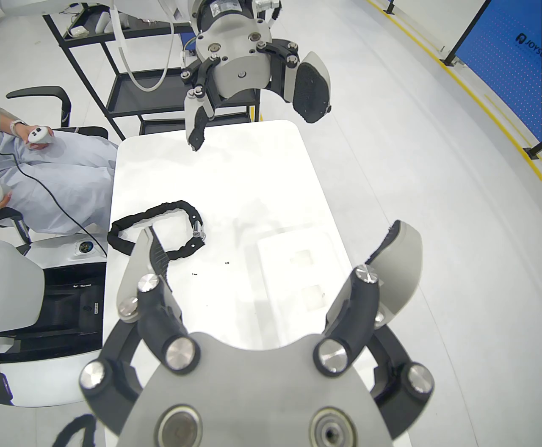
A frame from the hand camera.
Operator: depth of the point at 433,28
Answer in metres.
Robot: Roughly 2.33m.
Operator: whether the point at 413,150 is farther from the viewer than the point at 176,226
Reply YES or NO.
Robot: YES
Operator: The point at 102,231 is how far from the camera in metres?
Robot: 0.73m from the camera.
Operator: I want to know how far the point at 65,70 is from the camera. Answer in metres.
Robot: Roughly 1.81m from the viewpoint.
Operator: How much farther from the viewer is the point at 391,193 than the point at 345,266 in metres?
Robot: It's 0.87m deeper.
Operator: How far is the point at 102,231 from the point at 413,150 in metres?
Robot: roughly 2.02m
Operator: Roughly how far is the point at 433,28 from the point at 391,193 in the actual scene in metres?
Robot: About 2.80m apart.
